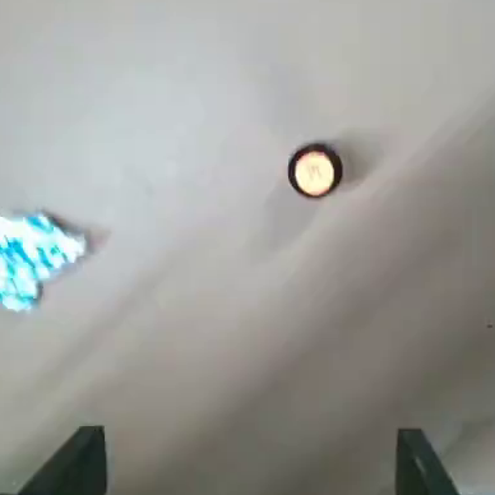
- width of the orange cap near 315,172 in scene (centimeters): 4.4
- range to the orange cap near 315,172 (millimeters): 380
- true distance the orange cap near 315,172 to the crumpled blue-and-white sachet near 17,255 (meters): 0.320
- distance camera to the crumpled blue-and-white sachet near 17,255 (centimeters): 49.6
